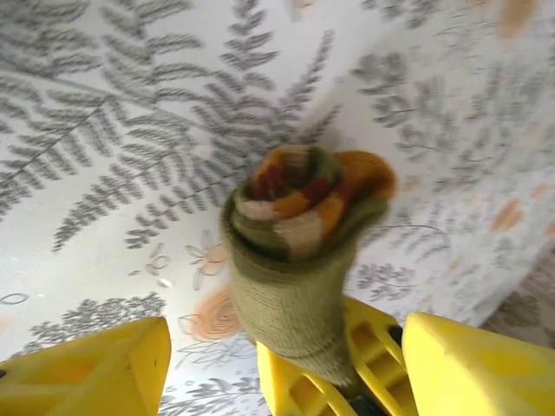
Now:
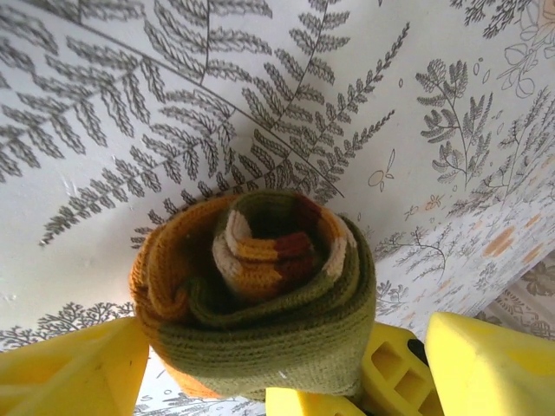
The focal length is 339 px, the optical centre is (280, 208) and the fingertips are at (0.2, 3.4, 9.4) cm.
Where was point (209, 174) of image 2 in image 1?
[179, 180]
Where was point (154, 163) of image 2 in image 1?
[132, 175]
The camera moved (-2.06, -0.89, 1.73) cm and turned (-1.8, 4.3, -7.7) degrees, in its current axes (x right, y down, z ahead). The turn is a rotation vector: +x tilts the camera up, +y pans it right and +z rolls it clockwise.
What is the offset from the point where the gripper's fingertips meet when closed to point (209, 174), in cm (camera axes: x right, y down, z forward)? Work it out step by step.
Match in image 1: (179, 180)
Lens distortion: small
Corrected for the turn = (179, 180) rotated by (1.8, -4.3, 7.7) degrees = (156, 153)
Parallax in x = 156 - 209 = -53 px
Pixels from centre = 156 - 280 = -124 px
Depth = (focal length · move right - pixels from centre · move ahead) / parallax = (339 · (-2.06) - (-124) · 1.73) / (-53) = (-698.34 - (-214.52)) / (-53) = -483.82 / (-53) = 9.1 cm
Right of the camera = (x - centre x) · depth / focal length = (209 - 280) · 9.1 / 339 = -1.9 cm
Down from the camera = (y - centre y) · depth / focal length = (174 - 208) · 9.1 / 339 = -0.9 cm
Offset = (right, down, depth) - fingertips = (-1.9, -0.9, 9.1) - (0.2, 3.4, 9.4) = (-2.1, -4.3, -0.3) cm
Between the fingers? no
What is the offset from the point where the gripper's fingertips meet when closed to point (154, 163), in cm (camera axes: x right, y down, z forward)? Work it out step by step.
Match in image 1: (132, 175)
Lens distortion: small
Corrected for the turn = (132, 175) rotated by (1.8, -4.3, 7.7) degrees = (107, 141)
Parallax in x = 107 - 154 = -47 px
Pixels from centre = 107 - 280 = -173 px
Depth = (focal length · move right - pixels from centre · move ahead) / parallax = (339 · (-2.06) - (-173) · 1.73) / (-47) = (-698.34 - (-299.29)) / (-47) = -399.05 / (-47) = 8.5 cm
Right of the camera = (x - centre x) · depth / focal length = (154 - 280) · 8.5 / 339 = -3.2 cm
Down from the camera = (y - centre y) · depth / focal length = (163 - 208) · 8.5 / 339 = -1.1 cm
Offset = (right, down, depth) - fingertips = (-3.2, -1.1, 8.5) - (0.2, 3.4, 9.4) = (-3.4, -4.5, -0.9) cm
Between the fingers? no
